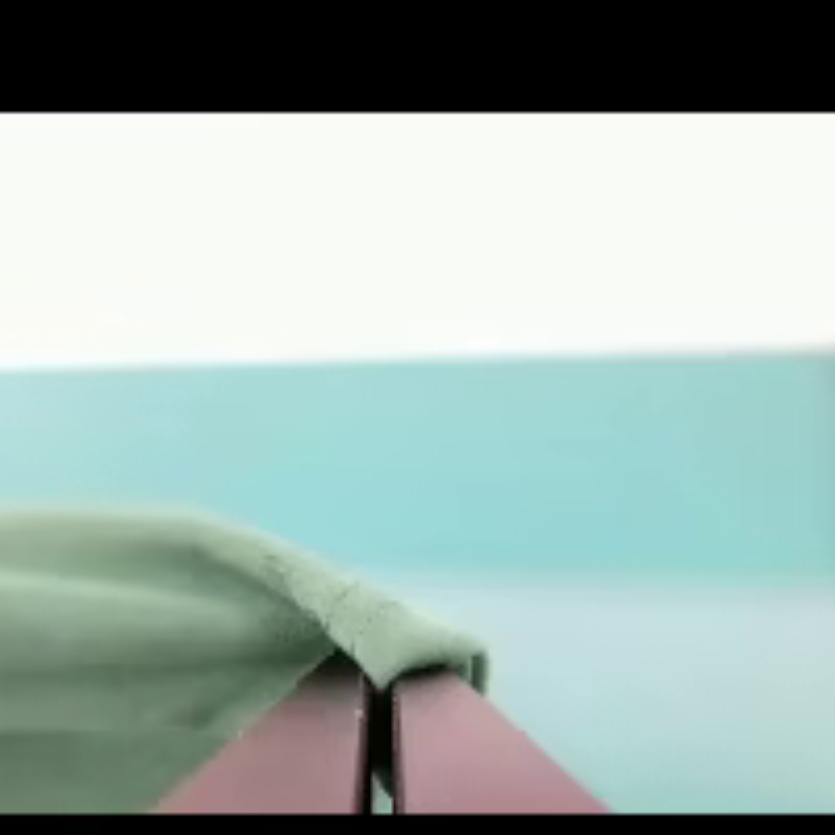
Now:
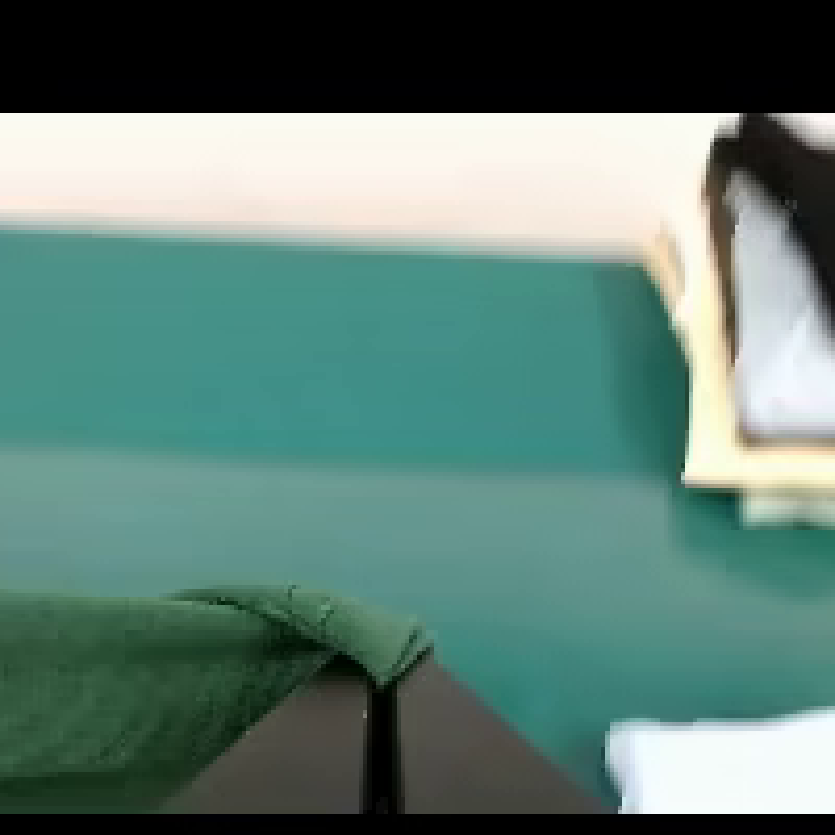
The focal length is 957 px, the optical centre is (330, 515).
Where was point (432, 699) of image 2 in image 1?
on the gripper
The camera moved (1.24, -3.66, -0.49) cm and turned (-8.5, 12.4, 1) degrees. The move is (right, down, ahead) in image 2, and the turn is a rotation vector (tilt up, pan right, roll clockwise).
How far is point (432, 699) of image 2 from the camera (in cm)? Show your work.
Match in image 1: it moves with the camera, so can't triangulate
Depth ≈ 13.8 cm
